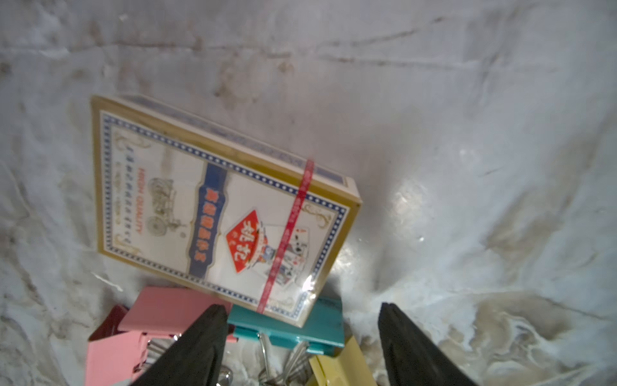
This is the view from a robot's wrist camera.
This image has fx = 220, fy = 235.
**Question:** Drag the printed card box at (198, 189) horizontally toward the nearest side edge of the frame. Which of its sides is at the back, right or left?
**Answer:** right

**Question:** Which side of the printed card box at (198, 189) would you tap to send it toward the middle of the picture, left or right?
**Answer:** left

